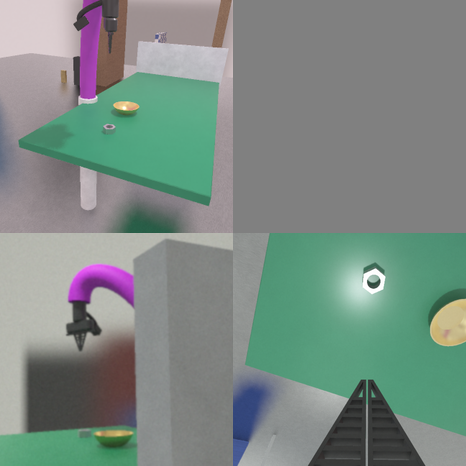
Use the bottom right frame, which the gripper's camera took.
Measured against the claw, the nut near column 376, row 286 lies right.
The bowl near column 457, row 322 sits 354 mm from the gripper's fingertips.
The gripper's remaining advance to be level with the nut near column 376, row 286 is 259 mm.
